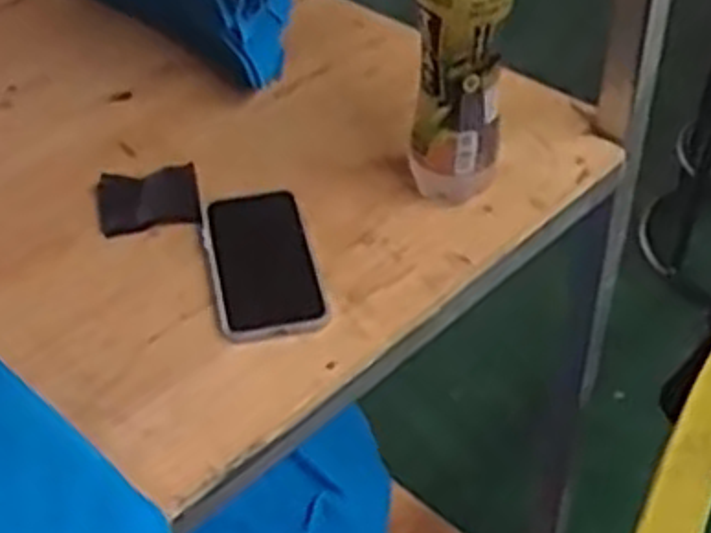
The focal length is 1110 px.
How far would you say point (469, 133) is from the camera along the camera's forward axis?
0.802m

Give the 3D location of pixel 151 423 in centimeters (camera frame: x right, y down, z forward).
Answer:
(-12.7, 9.8, 68.4)

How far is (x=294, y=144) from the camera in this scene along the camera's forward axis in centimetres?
88.5

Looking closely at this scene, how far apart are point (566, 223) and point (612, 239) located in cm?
10.1

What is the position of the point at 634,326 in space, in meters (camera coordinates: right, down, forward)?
(0.480, 0.104, 1.974)

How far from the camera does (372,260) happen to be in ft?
2.632

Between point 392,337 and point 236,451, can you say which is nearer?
point 236,451

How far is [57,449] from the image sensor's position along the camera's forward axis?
0.603 m

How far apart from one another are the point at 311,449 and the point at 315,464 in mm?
15

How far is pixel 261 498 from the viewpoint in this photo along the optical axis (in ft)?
3.350

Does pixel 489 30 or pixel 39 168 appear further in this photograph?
pixel 39 168

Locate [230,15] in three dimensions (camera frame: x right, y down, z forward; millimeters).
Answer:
(-101, -202, 896)

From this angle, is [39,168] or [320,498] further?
[320,498]

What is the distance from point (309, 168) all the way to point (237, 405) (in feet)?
0.810

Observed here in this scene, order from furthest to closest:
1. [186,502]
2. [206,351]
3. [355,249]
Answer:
[355,249]
[206,351]
[186,502]

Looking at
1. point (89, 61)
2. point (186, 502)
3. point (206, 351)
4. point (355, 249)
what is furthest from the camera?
point (89, 61)

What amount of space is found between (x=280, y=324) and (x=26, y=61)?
42.9 centimetres

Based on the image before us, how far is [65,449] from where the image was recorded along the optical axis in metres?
0.605

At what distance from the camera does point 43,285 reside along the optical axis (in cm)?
76.8

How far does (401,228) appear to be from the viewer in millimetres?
822

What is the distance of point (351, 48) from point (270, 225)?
27.9 cm

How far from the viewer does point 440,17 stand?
0.740m

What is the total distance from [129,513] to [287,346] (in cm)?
18.3
